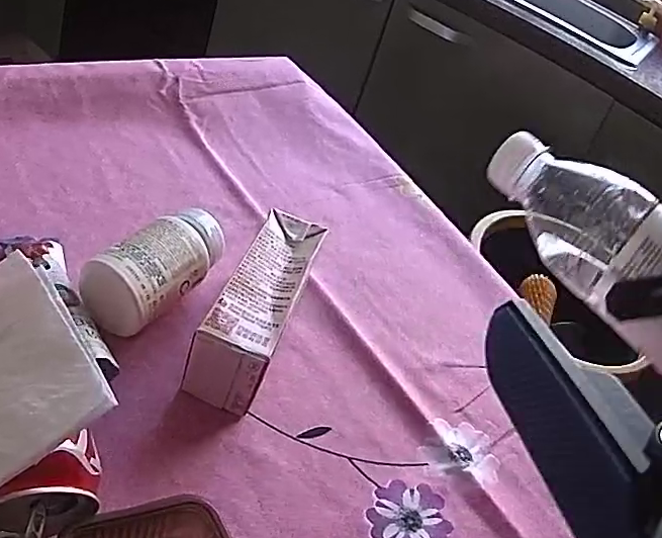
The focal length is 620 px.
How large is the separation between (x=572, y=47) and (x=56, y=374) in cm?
85.5

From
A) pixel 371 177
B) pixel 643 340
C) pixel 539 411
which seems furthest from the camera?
pixel 371 177

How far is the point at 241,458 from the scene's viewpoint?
30.8cm

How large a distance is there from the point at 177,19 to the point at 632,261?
1296 millimetres

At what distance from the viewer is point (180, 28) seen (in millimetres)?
1327

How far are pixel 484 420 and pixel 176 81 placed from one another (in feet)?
1.259

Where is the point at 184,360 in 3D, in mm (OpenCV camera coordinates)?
(-80, 53, 341)

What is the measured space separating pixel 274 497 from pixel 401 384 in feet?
0.369

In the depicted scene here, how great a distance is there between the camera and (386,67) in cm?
105.2

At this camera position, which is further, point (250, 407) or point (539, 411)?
point (250, 407)

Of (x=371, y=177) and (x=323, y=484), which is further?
(x=371, y=177)

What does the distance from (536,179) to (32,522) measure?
28.3cm

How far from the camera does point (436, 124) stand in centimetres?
104.1

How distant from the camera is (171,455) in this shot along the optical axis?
29.5 cm

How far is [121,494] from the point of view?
27.0 cm

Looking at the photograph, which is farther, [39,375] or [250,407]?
[250,407]

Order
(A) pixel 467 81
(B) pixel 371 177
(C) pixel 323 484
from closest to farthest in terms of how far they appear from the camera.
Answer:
(C) pixel 323 484 < (B) pixel 371 177 < (A) pixel 467 81

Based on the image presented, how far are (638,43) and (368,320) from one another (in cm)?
95.1

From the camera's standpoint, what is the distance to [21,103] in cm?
43.9

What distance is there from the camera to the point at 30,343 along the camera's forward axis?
0.225 metres

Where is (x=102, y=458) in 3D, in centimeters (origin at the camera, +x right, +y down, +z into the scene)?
(-10.5, 9.6, 27.9)

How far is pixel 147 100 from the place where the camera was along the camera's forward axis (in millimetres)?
504

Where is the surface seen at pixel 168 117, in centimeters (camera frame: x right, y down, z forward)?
(-13.8, -12.7, 50.5)
